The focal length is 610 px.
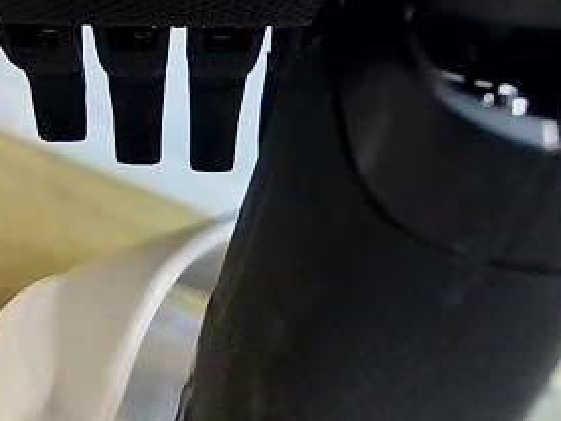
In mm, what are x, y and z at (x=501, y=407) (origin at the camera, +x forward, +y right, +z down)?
(73, 23, 21)

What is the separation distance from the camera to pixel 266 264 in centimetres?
7.1

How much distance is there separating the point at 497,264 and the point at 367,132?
0.057ft

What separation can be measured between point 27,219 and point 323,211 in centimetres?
22.8

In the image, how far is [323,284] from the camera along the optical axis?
0.219ft

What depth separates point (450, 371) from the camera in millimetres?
69

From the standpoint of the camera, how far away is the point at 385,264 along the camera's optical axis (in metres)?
0.06

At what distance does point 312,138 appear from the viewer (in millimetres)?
62

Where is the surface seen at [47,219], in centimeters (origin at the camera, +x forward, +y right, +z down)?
(26.4, -10.3, 0.4)

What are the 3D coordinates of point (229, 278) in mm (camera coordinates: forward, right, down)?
(78, -7, 8)

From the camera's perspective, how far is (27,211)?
26.0 centimetres

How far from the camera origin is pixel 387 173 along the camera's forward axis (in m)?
0.06

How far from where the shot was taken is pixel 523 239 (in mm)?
60

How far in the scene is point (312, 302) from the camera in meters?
0.07

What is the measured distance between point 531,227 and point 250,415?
3.9cm

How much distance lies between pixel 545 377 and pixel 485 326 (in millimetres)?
13
